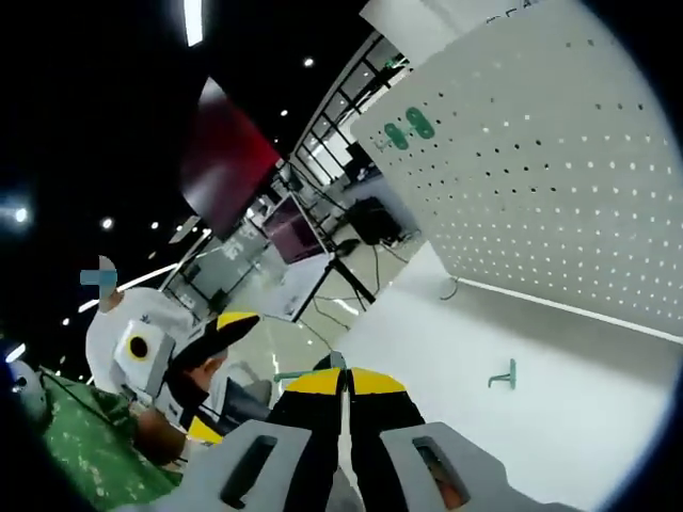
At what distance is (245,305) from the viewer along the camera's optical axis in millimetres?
4791

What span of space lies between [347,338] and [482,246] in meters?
0.391

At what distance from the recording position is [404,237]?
8.165 feet

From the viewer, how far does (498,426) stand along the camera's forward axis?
0.182m

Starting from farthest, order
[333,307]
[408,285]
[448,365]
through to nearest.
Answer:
[333,307] > [408,285] > [448,365]

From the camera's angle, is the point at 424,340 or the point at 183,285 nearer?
the point at 424,340

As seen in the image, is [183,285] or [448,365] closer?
[448,365]

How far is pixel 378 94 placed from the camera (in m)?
3.118

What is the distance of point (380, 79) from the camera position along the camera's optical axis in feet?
9.170

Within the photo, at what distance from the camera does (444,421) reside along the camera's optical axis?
0.243 m

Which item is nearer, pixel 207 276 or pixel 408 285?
pixel 408 285

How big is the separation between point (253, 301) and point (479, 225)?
491.4 centimetres

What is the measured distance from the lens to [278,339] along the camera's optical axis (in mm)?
2801

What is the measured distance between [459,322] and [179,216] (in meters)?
5.390

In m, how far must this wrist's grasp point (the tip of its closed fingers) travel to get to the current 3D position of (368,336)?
0.400

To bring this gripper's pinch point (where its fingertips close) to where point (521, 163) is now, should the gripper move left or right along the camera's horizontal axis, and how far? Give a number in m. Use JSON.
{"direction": "right", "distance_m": 0.167}

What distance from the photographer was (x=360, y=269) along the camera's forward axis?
2.712 meters

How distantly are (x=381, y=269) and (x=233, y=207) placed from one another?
6.118ft

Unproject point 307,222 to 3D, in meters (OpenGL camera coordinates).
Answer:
(-0.117, 0.131, -0.692)

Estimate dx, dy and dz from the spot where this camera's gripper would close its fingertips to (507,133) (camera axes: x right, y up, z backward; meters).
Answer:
(0.145, 0.181, -0.020)

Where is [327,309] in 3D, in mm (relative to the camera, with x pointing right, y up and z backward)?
(-212, -533, -2588)

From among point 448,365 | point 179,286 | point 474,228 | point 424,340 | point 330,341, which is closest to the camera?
point 474,228

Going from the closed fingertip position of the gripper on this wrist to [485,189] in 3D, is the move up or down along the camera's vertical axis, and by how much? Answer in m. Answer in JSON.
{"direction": "up", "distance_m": 0.147}

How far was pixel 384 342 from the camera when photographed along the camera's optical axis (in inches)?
18.06

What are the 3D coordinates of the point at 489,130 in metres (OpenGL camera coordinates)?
(0.144, 0.134, -0.162)

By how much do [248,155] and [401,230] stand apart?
2.269 m

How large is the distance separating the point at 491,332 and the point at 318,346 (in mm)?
2038
